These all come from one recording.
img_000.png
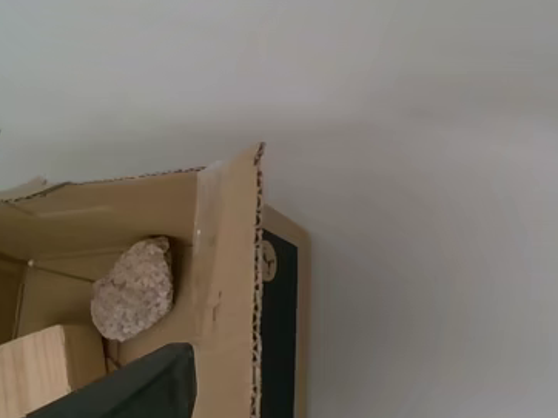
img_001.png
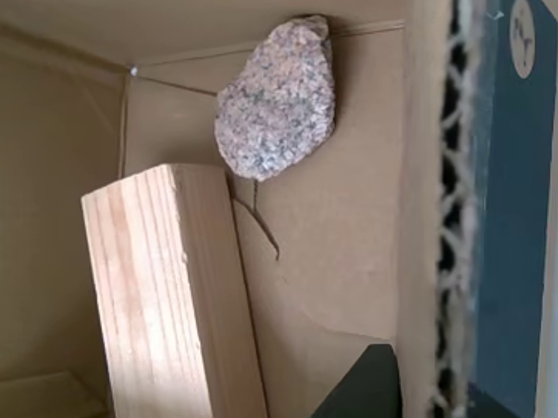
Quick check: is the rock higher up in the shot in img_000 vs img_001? No.
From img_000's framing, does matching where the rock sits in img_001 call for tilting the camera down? Yes.
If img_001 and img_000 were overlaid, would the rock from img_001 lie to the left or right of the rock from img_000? Right.
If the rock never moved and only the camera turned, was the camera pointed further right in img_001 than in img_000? No.
